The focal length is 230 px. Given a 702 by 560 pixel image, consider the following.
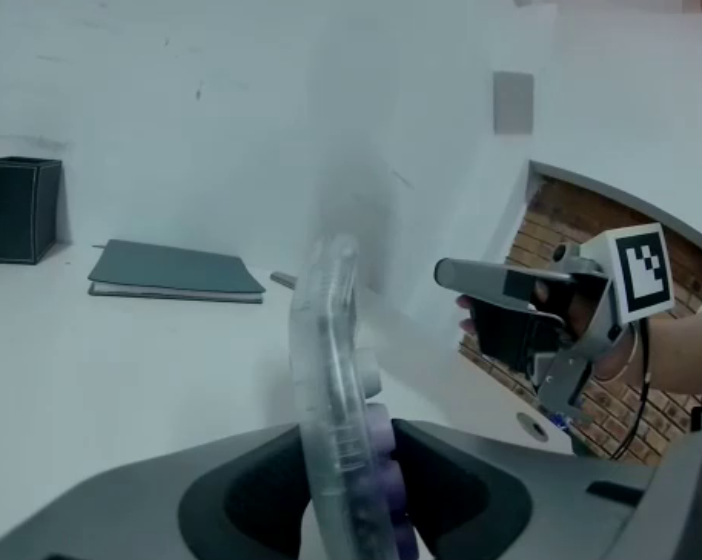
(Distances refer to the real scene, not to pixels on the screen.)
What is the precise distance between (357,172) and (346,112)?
0.445 ft

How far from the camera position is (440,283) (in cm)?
19.7

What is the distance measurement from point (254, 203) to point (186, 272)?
190mm

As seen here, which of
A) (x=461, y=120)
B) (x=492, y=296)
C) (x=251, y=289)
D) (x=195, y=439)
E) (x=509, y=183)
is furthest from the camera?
(x=509, y=183)

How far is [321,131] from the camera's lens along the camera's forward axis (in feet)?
1.450

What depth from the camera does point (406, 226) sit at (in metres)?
0.722

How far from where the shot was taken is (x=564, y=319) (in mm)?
143

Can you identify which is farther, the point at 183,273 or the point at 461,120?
the point at 461,120

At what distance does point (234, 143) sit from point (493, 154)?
0.948 m

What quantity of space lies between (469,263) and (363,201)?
44.6 centimetres

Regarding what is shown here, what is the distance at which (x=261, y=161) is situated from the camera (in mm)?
399

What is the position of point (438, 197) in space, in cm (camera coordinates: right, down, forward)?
(30.0, -29.3, 76.7)

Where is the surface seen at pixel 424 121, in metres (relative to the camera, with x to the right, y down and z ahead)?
(0.205, -0.457, 0.594)

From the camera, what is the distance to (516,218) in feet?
2.953

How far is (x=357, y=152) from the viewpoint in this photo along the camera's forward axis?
1.680 feet

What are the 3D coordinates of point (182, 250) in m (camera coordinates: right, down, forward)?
(-0.290, -0.057, 0.354)

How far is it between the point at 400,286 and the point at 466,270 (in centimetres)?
65.8

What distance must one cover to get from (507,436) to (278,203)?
569mm

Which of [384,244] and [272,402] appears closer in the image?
[272,402]

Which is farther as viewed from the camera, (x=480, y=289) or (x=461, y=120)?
(x=461, y=120)

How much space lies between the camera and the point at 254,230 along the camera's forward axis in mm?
439

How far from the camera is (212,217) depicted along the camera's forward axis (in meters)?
0.382

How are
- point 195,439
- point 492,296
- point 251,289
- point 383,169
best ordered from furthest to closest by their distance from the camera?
point 383,169
point 251,289
point 492,296
point 195,439
